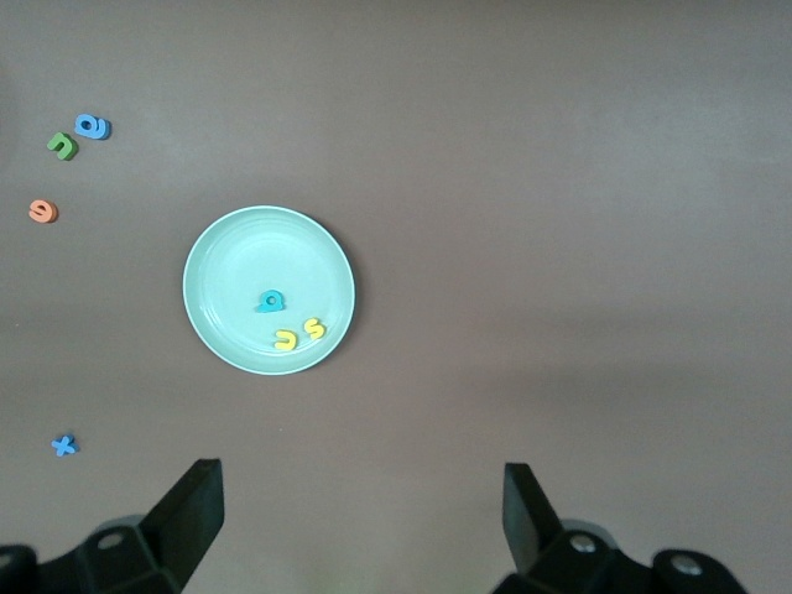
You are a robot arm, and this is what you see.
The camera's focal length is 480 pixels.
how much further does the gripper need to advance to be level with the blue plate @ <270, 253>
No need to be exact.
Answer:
roughly 41 centimetres
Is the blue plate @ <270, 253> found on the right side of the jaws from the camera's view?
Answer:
no
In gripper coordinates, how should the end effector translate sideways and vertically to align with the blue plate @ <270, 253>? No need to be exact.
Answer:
left by 14 centimetres and up by 7 centimetres
